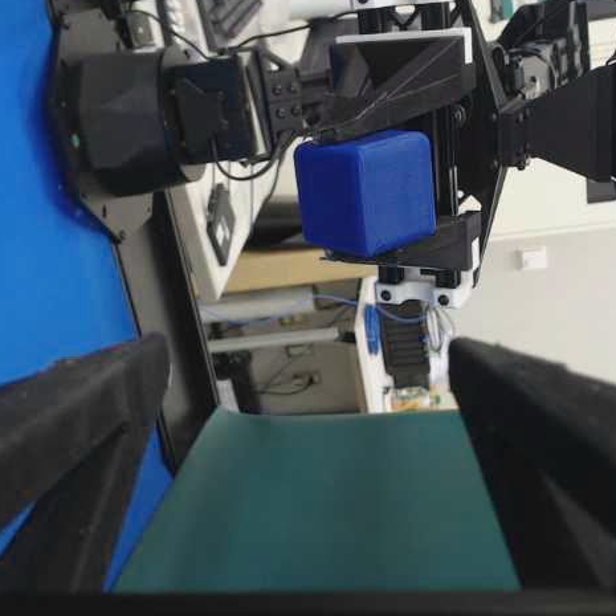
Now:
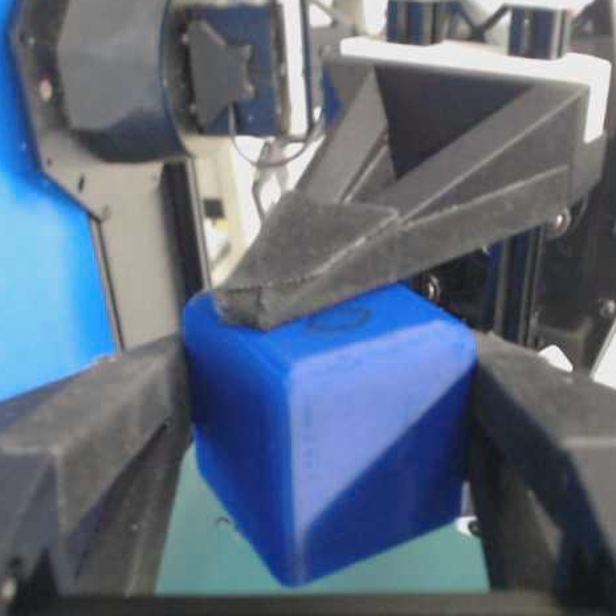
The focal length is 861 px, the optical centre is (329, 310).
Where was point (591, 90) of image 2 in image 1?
[464, 39]
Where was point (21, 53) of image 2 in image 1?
[58, 114]
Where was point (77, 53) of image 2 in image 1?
[95, 111]
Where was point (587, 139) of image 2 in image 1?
[466, 62]
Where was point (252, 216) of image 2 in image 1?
[212, 254]
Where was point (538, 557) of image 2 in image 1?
on the gripper
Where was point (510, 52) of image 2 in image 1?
[422, 29]
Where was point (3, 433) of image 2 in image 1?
on the gripper
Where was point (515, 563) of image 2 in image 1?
on the gripper
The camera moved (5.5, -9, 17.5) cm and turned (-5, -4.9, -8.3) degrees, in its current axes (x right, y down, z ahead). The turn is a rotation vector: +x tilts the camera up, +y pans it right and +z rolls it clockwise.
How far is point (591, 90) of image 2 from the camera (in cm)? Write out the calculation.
Same point in image 1: (464, 39)
Lens distortion: small
Corrected for the turn = (464, 39) rotated by (5, 4.9, 8.3) degrees = (592, -23)
Shift in y = -23 - 90 = -113 px
Pixels from centre = -23 - 310 = -333 px
Depth = (focal length × move down - pixels from centre × move ahead) / shift = (861 × (-9) - (-333) × 17.5) / (-113) = (-7749 - (-5827.5)) / (-113) = -1921.5 / (-113) = 17.0 cm
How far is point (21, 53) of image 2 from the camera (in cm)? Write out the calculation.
Same point in image 1: (58, 114)
Lens distortion: small
Corrected for the turn = (58, 114) rotated by (5, 4.9, 8.3) degrees = (167, 6)
Shift in x = 167 - 21 = 146 px
Pixels from centre = 167 - 329 = -162 px
Depth = (focal length × move right - pixels from centre × move ahead) / shift = (861 × 5.5 - (-162) × 17.5) / 146 = (4735.5 - (-2835)) / 146 = 7570.5 / 146 = 51.9 cm
